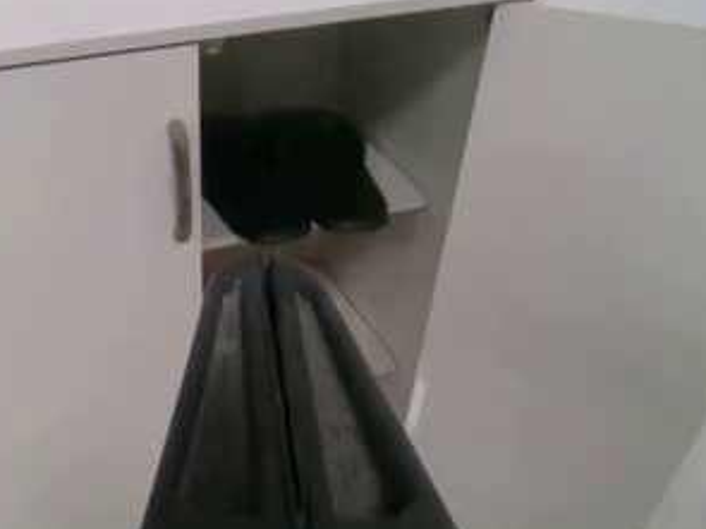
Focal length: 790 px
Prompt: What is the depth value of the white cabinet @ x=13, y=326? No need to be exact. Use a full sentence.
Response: The white cabinet @ x=13, y=326 appears at a camera distance of 53 cm.

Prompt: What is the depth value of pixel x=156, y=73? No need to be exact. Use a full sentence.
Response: Pixel x=156, y=73 appears at a camera distance of 48 cm.

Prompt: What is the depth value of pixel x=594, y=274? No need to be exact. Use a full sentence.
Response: Pixel x=594, y=274 appears at a camera distance of 68 cm.

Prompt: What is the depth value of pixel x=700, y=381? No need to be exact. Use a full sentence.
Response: Pixel x=700, y=381 appears at a camera distance of 72 cm.

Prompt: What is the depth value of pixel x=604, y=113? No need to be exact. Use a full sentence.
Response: Pixel x=604, y=113 appears at a camera distance of 60 cm.

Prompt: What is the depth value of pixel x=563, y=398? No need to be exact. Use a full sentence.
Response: Pixel x=563, y=398 appears at a camera distance of 76 cm.

